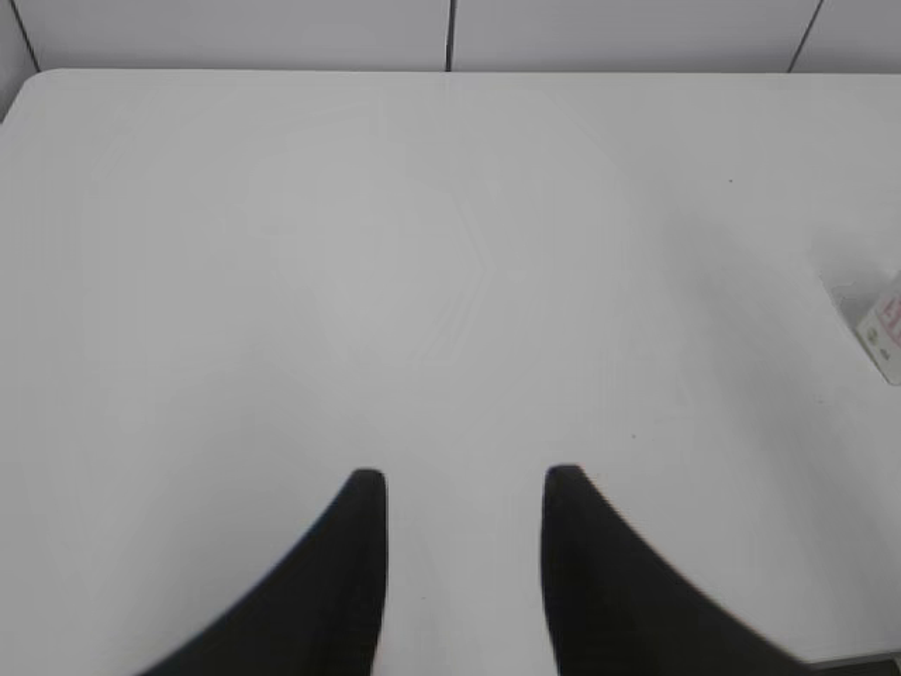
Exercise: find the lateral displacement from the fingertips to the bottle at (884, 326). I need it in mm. 272 mm to the right.
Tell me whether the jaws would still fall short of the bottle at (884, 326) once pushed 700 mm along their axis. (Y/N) N.
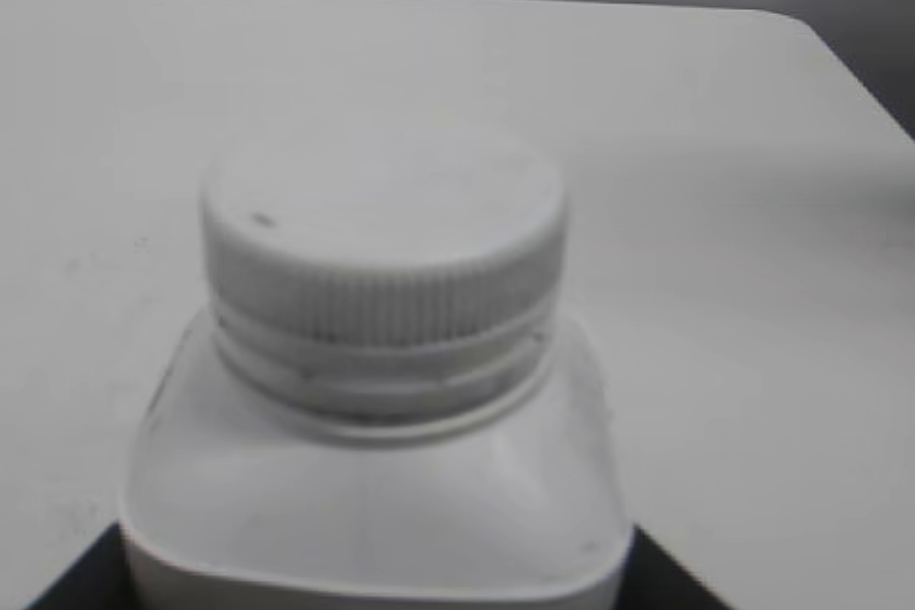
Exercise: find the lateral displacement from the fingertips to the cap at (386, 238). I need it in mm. 1 mm to the right.
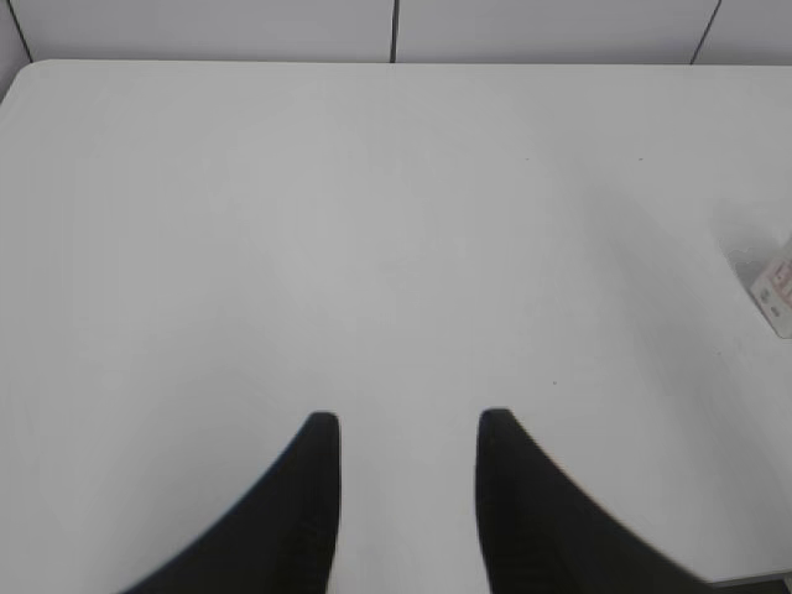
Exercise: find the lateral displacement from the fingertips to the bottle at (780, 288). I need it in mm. 273 mm to the right.
